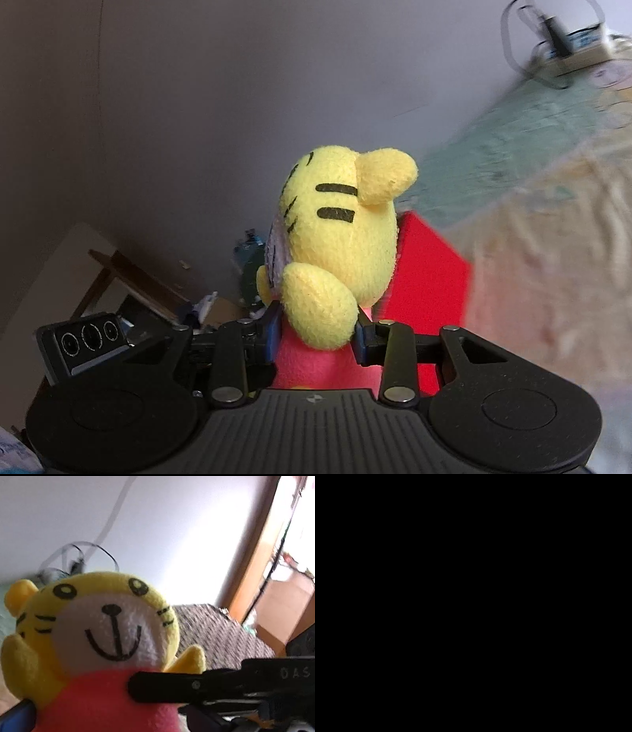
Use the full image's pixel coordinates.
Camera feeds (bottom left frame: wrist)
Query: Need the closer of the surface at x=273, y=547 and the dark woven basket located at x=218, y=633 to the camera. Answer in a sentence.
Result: The nearer to the camera, of the surface at x=273, y=547 and the dark woven basket located at x=218, y=633, is the dark woven basket located at x=218, y=633.
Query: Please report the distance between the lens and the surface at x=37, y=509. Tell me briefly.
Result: The surface at x=37, y=509 is at a depth of 62.1 centimetres.
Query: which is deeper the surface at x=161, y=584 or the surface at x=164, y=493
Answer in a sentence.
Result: Given the surface at x=161, y=584 and the surface at x=164, y=493, the farther one from the lens is the surface at x=161, y=584.
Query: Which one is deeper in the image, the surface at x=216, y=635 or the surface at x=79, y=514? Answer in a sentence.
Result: Comparing how far the surface at x=79, y=514 and the surface at x=216, y=635 are from the camera, the farther is the surface at x=216, y=635.
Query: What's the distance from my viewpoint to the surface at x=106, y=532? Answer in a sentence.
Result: Looking through the camera, the surface at x=106, y=532 is about 81.1 centimetres away.
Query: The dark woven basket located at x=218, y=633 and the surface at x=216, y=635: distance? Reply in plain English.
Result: Straight-line distance, the dark woven basket located at x=218, y=633 to the surface at x=216, y=635: 2.7 centimetres.
